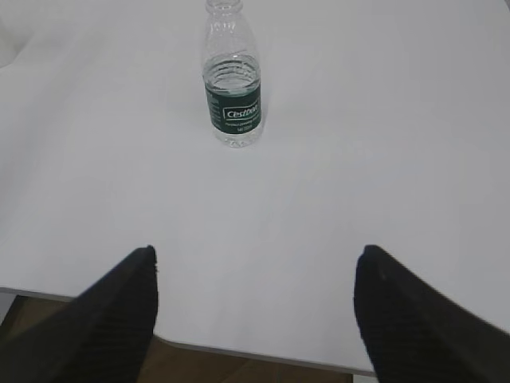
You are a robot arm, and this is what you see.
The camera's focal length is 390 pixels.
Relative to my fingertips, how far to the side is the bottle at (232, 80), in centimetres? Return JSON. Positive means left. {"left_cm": 1.5}
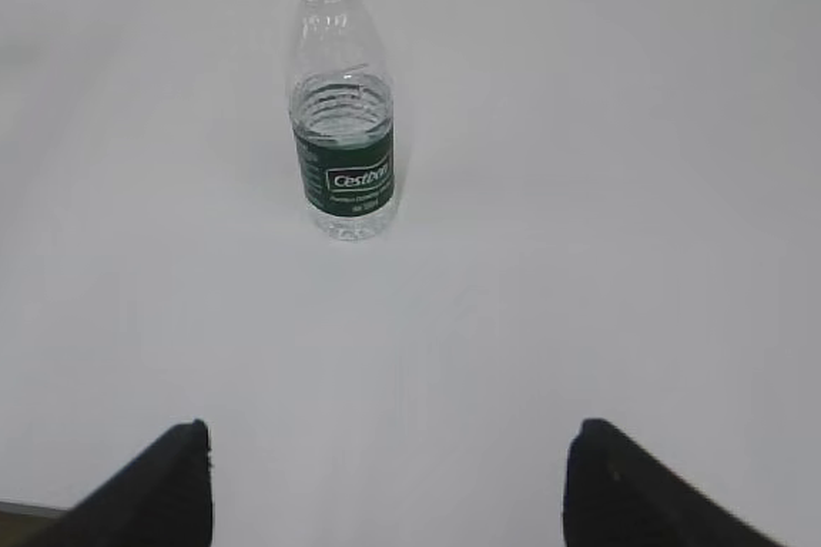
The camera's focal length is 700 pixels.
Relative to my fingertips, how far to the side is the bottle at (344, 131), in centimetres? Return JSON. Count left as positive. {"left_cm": 1.6}
